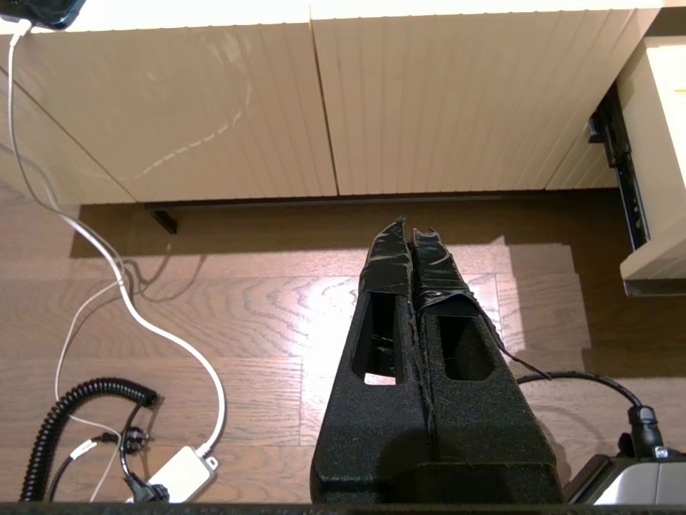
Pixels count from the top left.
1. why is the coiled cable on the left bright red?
it isn't red, the coiled cable is black.
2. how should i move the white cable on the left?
lift it gently and keep it slack so you don't tug on whatever it's attached to.
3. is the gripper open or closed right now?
it looks closed, with the two black fingers almost touching.
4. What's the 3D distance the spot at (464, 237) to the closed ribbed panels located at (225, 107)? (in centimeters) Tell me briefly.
Around 47 centimeters, point to point.
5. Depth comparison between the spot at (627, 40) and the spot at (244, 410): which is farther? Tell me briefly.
The spot at (244, 410) is more distant.
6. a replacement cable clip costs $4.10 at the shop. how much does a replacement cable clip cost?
$4.10
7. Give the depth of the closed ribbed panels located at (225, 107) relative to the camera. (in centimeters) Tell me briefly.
That's 52 centimeters.
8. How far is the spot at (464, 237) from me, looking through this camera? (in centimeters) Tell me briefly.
I'd estimate 81 centimeters.
